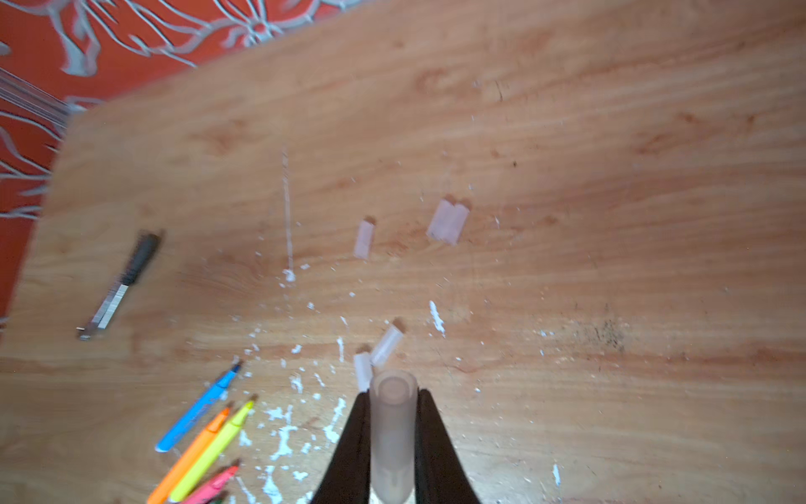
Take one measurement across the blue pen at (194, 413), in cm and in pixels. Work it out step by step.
True size ≈ 12.5 cm
Edges: (158, 451), (240, 366)
Size in the image = √((240 − 158)² + (451 − 366)²) = 118 px
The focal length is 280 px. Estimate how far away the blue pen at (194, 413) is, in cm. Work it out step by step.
Depth = focal length × true size / size in the image = 280 × 12.5 / 118 = 29.7 cm
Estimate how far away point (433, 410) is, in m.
0.078
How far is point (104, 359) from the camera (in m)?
0.386
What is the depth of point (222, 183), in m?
0.403
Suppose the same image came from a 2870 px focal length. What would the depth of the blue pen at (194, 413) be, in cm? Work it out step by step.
Depth = focal length × true size / size in the image = 2870 × 12.5 / 118 = 304.0 cm
